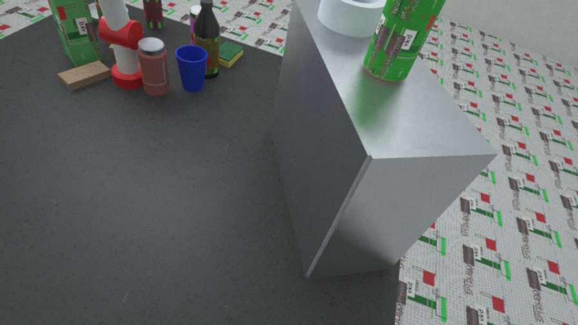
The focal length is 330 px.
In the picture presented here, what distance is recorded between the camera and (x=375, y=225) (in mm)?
485

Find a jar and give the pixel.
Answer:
(153, 66)

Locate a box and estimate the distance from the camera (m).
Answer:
[84, 75], 0.825 m

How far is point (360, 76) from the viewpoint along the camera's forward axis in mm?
466

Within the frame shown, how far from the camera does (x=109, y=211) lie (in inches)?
24.35

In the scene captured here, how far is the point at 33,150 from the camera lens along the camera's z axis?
2.224 ft

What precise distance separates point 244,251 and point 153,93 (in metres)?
0.48

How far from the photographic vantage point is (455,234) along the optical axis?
158.8 cm

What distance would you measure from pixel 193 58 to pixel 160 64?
0.361ft

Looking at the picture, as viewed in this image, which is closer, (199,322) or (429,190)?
(429,190)

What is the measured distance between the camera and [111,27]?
2.423ft

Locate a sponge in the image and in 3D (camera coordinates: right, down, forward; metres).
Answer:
(229, 53), at (-0.176, -0.321, 0.989)

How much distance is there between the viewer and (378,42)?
1.445 feet

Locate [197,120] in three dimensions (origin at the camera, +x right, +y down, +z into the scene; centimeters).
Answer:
(-22.5, -10.3, 81.8)

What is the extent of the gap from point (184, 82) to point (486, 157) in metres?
0.71

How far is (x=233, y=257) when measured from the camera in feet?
1.98

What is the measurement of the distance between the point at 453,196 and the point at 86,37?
0.90 meters

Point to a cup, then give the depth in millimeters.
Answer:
[191, 69], 823 millimeters

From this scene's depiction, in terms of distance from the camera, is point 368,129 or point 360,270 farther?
point 360,270

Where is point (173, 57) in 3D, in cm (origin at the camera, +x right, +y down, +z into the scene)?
(-33.5, -30.7, 97.4)

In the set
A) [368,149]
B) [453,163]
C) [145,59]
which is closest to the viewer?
[368,149]
